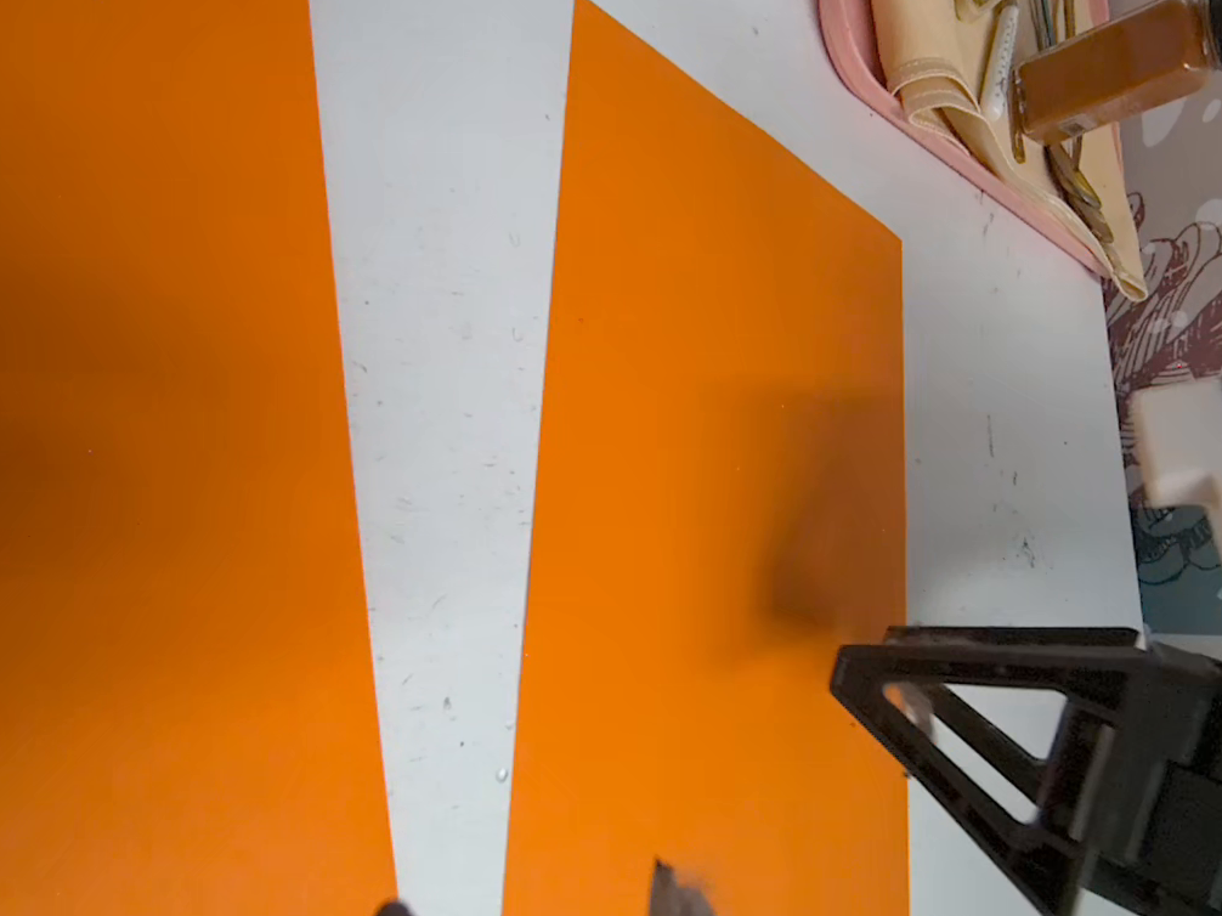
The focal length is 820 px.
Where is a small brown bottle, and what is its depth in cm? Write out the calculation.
Pixel: (1136, 62)
Opposite edges: (1119, 19), (1153, 107)
Span in the image = sqrt((1153 - 1119)**2 + (107 - 19)**2) = 94 px
Physical span ~ 4.9 cm
Depth = focal length * physical span / span in the image = 820 * 4.9 / 94 = 42.7 cm
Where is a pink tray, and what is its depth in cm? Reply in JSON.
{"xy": [844, 6], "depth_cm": 35.4}
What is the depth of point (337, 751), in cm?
18.1
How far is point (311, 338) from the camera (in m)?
0.187
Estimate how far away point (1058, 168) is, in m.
0.515
